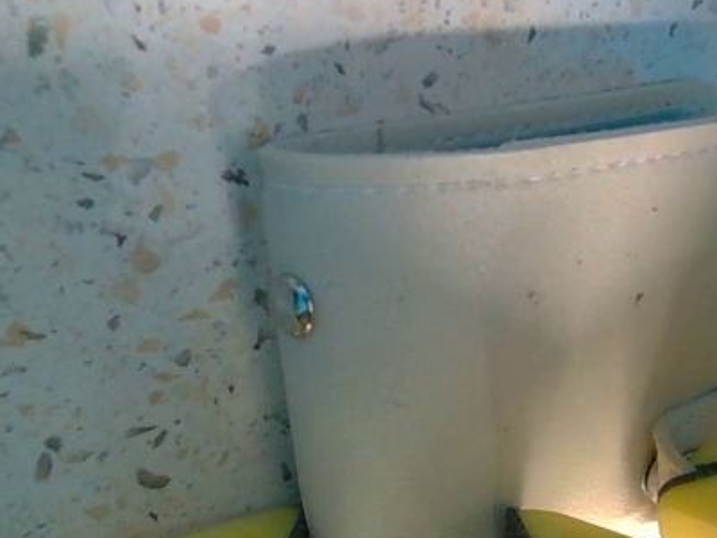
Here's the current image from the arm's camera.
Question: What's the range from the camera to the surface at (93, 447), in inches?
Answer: 3.0 in

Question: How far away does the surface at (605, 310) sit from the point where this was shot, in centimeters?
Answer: 8.2 cm

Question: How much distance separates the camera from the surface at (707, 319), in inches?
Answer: 3.6 in

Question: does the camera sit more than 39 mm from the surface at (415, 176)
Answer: yep

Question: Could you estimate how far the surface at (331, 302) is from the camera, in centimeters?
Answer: 7.2 cm

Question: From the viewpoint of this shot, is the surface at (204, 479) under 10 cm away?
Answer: yep

